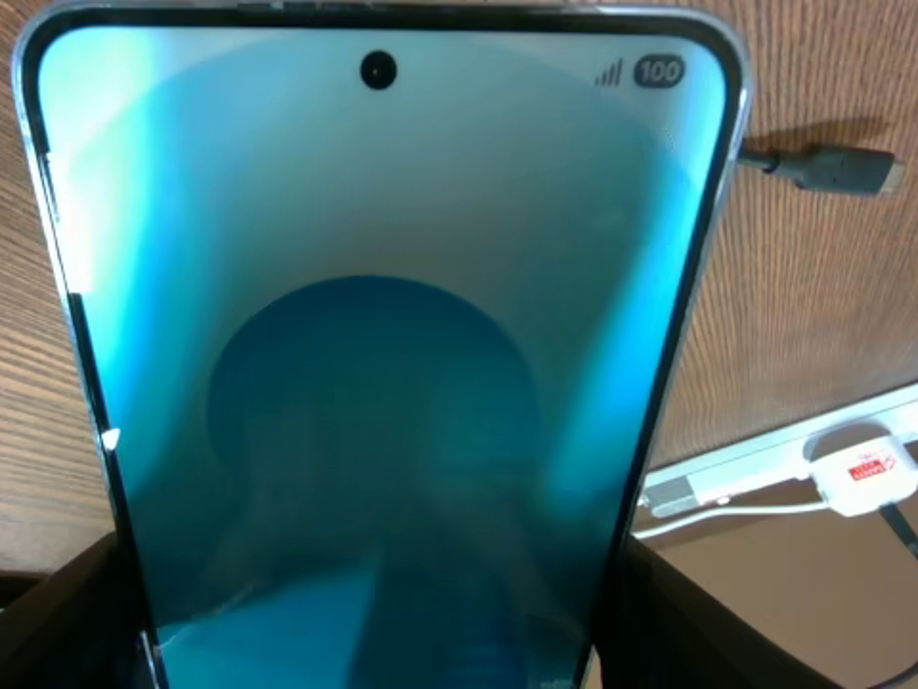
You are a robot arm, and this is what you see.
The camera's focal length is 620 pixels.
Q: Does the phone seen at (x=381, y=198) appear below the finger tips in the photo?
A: no
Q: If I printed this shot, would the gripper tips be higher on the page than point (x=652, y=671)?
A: yes
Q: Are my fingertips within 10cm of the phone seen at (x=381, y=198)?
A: yes
